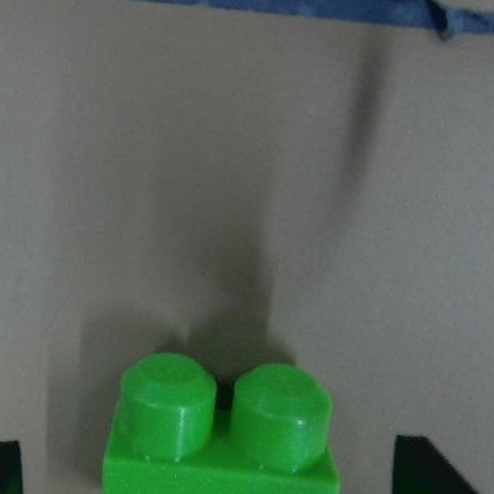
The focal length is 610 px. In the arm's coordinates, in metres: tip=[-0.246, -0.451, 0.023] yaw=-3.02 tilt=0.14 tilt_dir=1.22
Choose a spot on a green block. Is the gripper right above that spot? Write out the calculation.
Green block: at (199, 476)
Spot straight below the gripper: (203, 447)
Error right in the picture ≈ -0.002 m
Error up in the picture ≈ -0.006 m
Picture right, in the arm's axes = (cos(yaw), sin(yaw)) = (cos(-3.02), sin(-3.02)) = (-0.993, -0.121)
Picture up, in the arm's axes = (-sin(yaw), cos(yaw)) = (0.121, -0.993)
Move = error right * picture right + error up * picture up = -0.002 * (-0.993, -0.121) + (-0.006) * (0.121, -0.993) = (0.001, 0.006) m
New position = tip + move = (-0.246, -0.451) + (0.001, 0.006) = (-0.245, -0.445) m
Length of the move = sqrt(0.001^2 + 0.006^2) = 0.006 m
Lined up (within 0.02 m)? 0.006 < 0.02, so yes
